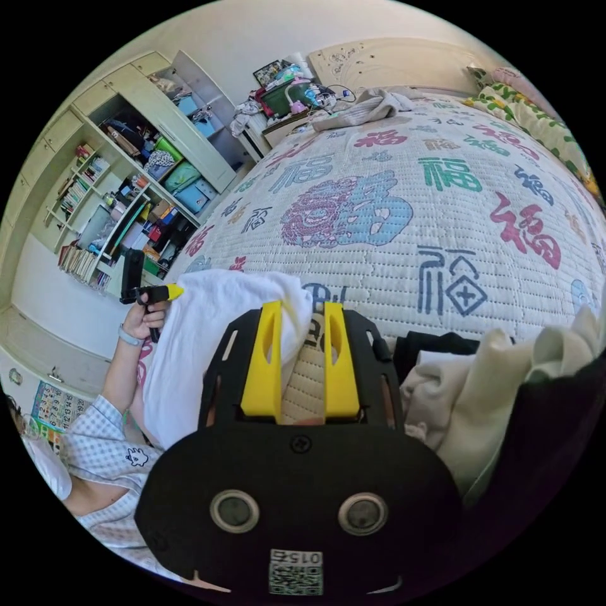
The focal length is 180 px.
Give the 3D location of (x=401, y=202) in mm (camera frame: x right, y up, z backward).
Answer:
(136, 141, -196)

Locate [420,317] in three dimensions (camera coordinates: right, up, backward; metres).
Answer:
(0.106, -0.010, -0.139)

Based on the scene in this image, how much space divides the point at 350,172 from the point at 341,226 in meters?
0.16

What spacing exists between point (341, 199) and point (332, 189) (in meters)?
0.05

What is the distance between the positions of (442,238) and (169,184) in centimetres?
264.5

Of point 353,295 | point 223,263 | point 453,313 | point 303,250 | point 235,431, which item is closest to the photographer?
point 235,431

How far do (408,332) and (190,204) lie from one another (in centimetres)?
269.3

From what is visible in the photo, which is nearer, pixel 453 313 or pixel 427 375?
pixel 427 375

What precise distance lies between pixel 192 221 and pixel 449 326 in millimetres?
2501

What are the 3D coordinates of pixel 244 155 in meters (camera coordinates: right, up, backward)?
(-0.881, 2.329, -2.073)

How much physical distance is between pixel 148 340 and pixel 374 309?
0.53m

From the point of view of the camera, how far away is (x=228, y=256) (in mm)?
344

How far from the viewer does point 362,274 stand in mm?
185

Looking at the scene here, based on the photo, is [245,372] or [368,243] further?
[368,243]

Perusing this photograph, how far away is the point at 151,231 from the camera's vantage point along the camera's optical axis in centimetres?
168.7

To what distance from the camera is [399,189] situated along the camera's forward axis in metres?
0.21

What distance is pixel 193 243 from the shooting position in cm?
51.3

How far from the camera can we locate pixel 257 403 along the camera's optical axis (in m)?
0.06

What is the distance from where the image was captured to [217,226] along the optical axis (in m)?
0.47

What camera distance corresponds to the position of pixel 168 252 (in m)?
2.13

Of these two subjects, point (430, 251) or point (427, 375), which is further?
point (430, 251)

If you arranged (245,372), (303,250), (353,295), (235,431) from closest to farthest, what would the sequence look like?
1. (235,431)
2. (245,372)
3. (353,295)
4. (303,250)

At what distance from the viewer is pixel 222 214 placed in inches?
19.67
